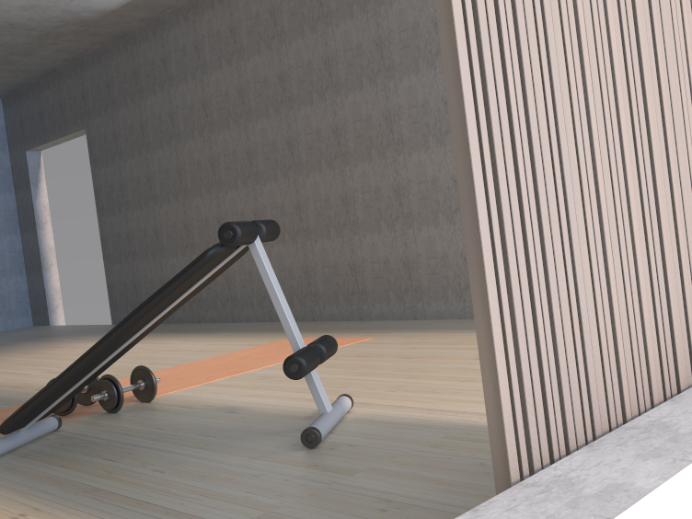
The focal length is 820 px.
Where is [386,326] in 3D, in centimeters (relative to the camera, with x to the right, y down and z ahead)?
(26, 44, 546)

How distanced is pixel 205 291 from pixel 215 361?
2494 millimetres

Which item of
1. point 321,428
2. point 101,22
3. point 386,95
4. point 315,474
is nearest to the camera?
point 315,474

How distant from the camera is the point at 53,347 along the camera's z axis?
679 centimetres

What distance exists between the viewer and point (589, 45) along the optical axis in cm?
156

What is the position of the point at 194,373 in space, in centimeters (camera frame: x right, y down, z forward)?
(-83, 62, 442)

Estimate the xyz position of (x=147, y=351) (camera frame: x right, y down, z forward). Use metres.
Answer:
(-1.40, 0.65, 5.71)

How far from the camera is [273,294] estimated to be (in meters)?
2.80

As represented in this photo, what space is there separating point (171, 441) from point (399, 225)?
299 centimetres

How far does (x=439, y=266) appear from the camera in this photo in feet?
17.7

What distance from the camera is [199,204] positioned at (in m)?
7.13

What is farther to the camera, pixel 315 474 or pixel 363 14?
pixel 363 14

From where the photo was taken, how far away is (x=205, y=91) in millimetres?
6878

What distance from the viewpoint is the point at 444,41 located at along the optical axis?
4.27 ft

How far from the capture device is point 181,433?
300 centimetres

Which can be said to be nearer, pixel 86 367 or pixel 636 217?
pixel 636 217

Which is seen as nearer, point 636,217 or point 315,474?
point 636,217

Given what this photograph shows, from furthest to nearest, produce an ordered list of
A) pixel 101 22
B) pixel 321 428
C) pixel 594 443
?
1. pixel 101 22
2. pixel 321 428
3. pixel 594 443

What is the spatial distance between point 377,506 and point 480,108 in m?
1.09

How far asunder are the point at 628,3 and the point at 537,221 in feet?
1.93

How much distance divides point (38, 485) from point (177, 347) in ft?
10.5

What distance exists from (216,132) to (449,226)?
2491 mm

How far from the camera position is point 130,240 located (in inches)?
314
